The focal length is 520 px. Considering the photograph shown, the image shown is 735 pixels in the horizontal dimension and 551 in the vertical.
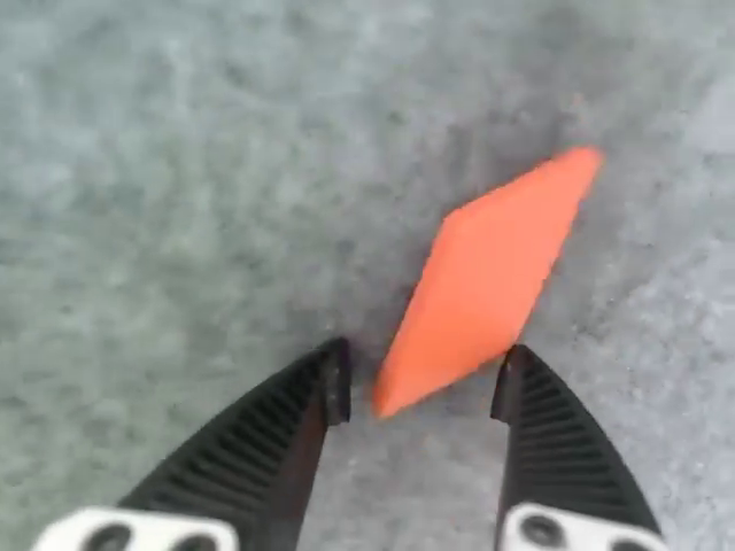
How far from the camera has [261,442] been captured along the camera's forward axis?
93mm

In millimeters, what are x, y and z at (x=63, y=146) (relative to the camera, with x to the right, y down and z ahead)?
(-58, -24, 101)

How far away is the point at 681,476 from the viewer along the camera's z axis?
0.168 m

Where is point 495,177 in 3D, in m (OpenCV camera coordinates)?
(0.032, -0.022, 0.125)

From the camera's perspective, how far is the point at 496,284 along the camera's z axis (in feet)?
0.403

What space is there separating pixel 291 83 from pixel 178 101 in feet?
0.075

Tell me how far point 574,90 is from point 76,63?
0.108 meters

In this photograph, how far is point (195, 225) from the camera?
0.111 meters

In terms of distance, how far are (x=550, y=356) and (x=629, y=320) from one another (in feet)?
0.083

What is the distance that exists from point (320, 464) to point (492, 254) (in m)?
0.069

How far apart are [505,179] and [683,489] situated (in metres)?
0.124

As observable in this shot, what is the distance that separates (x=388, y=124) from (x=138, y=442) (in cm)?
9.2

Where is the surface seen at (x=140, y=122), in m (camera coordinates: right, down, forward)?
(-0.044, -0.029, 0.104)

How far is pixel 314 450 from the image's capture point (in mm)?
110

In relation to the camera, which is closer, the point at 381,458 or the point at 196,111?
the point at 196,111

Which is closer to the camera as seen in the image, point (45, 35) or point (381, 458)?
point (45, 35)

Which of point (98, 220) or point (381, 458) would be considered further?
point (381, 458)

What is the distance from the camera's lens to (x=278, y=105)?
0.109 meters

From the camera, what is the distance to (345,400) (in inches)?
4.69

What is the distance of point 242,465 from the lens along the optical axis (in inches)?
3.48

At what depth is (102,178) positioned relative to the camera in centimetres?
10.5
